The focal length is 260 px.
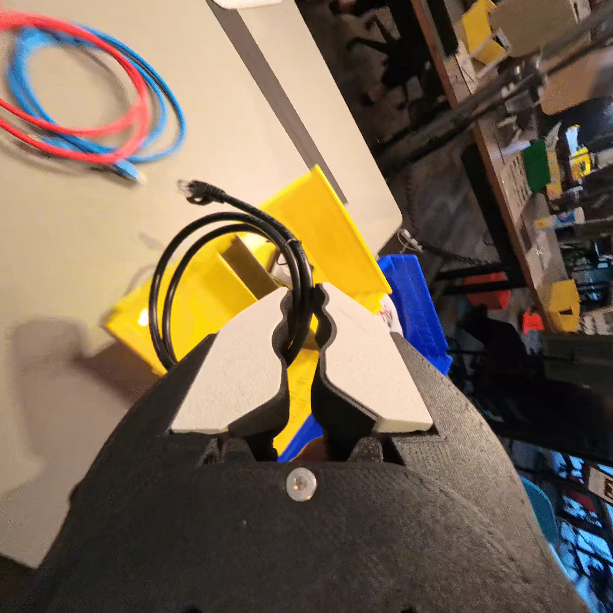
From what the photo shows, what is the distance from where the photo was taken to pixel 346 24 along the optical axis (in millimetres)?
1836

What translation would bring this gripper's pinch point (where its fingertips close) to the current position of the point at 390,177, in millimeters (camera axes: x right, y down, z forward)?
(648, -984, 1827)

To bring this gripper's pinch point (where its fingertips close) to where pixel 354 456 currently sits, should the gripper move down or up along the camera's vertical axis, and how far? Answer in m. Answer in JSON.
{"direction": "down", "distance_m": 0.042}

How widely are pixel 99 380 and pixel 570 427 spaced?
2.189 meters

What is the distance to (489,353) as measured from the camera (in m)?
1.917

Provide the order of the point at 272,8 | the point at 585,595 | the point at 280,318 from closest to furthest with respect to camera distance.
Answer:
the point at 280,318, the point at 272,8, the point at 585,595

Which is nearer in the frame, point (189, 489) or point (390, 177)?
point (189, 489)

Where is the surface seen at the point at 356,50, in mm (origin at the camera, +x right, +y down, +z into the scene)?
(366, -1864, 1874)

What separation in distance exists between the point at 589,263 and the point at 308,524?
18.701 feet

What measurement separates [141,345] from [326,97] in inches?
21.32

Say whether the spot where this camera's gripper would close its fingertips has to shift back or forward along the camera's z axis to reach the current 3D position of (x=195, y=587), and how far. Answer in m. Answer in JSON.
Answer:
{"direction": "back", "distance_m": 0.106}

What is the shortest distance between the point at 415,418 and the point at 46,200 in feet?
1.216

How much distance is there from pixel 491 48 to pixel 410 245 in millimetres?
1185

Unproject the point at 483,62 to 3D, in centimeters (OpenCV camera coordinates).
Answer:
(97.5, -134.7, 141.9)

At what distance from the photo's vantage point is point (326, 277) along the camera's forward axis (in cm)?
45.8

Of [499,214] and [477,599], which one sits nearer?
[477,599]

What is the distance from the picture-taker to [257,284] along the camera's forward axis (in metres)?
0.354

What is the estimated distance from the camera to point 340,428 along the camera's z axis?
2.78 inches

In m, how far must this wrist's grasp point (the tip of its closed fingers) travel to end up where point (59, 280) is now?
0.272

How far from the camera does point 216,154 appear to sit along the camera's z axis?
1.185 ft

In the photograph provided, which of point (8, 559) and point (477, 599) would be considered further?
point (8, 559)

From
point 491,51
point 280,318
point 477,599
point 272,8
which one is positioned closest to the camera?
point 477,599

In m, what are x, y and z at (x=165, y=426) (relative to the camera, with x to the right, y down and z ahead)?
(-0.035, 0.030, 0.064)

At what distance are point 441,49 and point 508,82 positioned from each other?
3.741ft

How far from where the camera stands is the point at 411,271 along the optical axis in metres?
0.538

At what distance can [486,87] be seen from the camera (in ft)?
1.422

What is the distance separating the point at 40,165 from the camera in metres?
0.256
